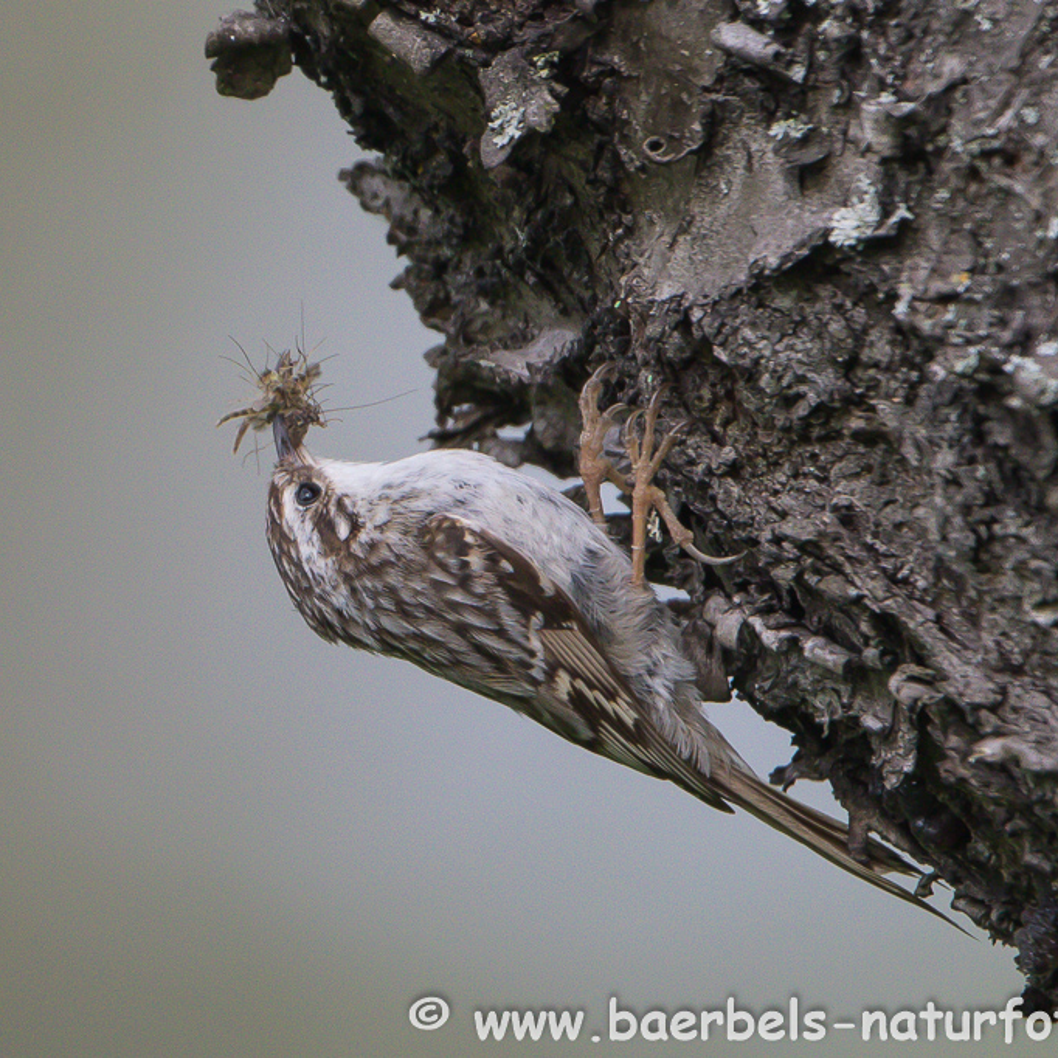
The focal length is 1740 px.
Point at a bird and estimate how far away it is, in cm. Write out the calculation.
Location: (518, 608)
Opposite edges: (227, 418), (943, 919)
Span in the image = sqrt((943 - 227)^2 + (919 - 418)^2) = 874 px
Physical span: about 12.5 cm
Distance = focal length * physical span / span in the image = 1740 * 12.5 / 874 = 24.9 cm
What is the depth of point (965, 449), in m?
0.18
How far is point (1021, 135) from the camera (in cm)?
17.3
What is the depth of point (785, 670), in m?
0.20
